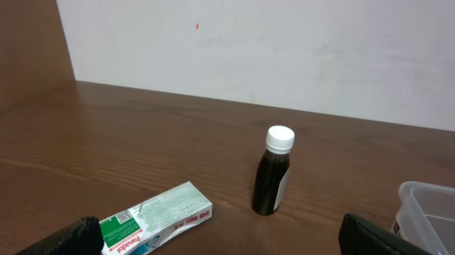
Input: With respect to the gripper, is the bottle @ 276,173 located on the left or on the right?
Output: right
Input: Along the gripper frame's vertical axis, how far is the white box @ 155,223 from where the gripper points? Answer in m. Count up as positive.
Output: -0.123
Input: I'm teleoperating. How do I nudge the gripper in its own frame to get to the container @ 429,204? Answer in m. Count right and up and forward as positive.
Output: (+0.188, -0.074, +0.099)
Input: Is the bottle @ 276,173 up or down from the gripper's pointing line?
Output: down
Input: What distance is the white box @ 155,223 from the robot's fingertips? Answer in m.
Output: 0.186
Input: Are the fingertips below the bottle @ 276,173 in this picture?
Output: yes
